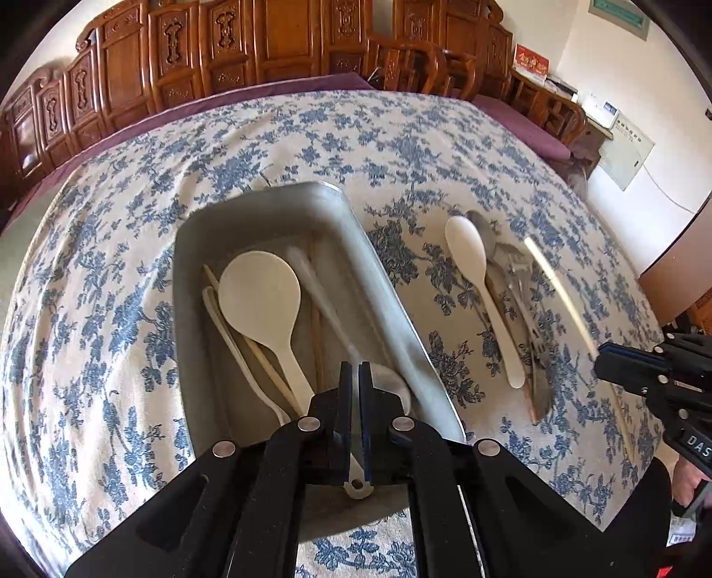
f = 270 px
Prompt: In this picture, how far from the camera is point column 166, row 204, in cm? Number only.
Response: 24.1

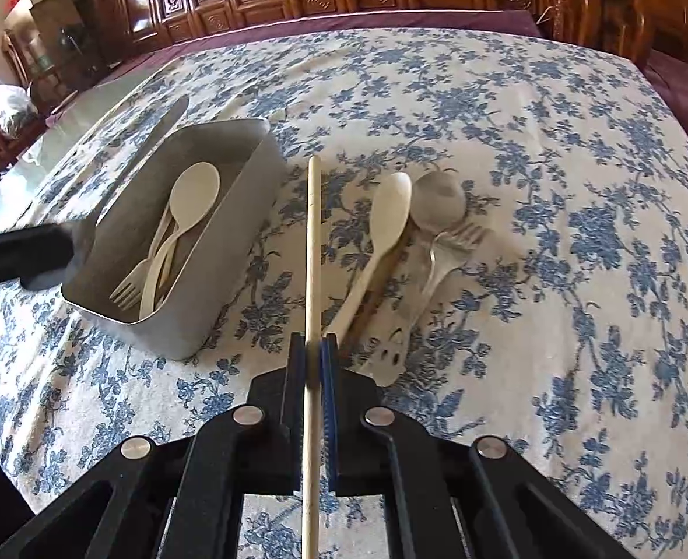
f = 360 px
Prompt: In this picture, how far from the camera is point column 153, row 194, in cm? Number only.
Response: 30.1

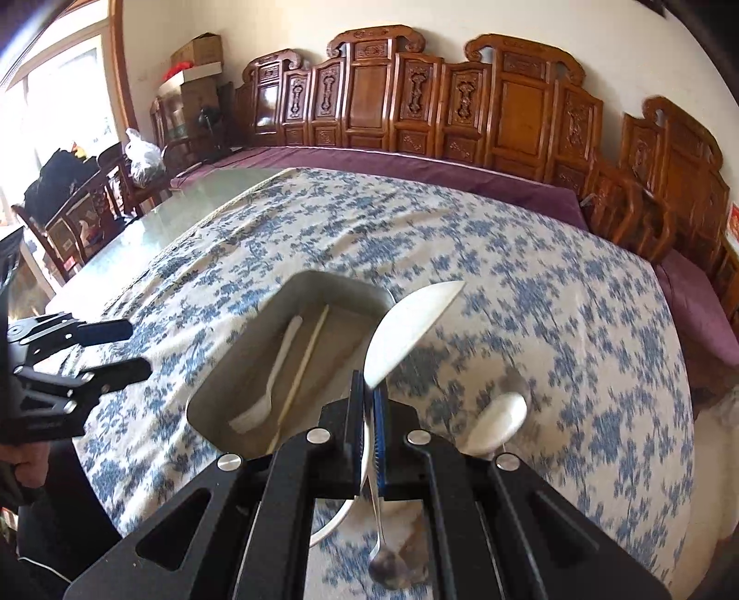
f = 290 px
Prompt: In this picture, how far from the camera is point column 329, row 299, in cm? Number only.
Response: 33.2

